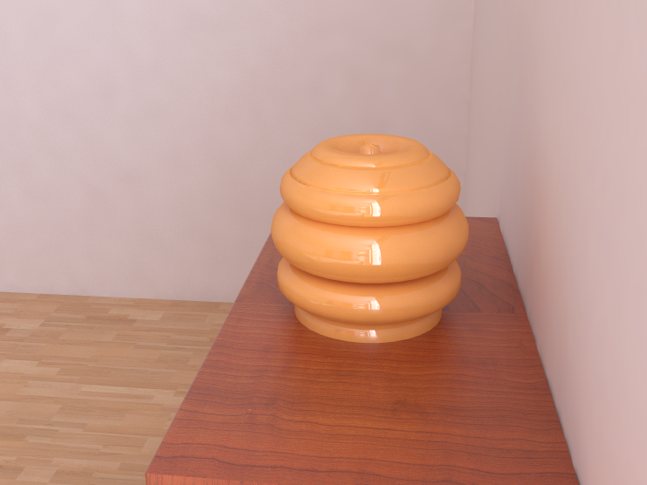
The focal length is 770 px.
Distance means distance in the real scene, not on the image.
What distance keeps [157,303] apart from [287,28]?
3.29 feet

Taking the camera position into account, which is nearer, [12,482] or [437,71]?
[12,482]

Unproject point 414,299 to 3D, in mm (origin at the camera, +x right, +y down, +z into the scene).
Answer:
(112, 71, 966)

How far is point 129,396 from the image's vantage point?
2034 millimetres

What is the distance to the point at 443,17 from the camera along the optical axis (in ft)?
7.19

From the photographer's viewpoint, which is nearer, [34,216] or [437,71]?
[437,71]

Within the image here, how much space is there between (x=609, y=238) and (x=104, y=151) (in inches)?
80.5

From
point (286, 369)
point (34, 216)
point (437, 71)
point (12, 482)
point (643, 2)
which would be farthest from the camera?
point (34, 216)

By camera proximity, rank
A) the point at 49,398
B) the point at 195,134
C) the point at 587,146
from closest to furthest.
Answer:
the point at 587,146
the point at 49,398
the point at 195,134

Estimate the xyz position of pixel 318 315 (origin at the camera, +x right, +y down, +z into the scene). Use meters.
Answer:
(-0.01, 0.09, 0.99)

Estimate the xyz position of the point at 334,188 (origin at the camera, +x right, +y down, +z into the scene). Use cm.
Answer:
(1, -7, 94)

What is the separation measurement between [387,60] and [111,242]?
1082 millimetres

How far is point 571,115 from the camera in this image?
821mm

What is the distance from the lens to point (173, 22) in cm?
228

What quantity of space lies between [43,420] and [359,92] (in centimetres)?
126

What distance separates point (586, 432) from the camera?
2.36ft

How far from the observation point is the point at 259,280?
46.8 inches

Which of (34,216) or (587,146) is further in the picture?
(34,216)

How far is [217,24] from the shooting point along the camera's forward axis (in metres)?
2.27

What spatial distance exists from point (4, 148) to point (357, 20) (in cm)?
121

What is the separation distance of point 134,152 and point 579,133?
1870mm

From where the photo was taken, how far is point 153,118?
2388 mm

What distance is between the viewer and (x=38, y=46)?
92.4 inches
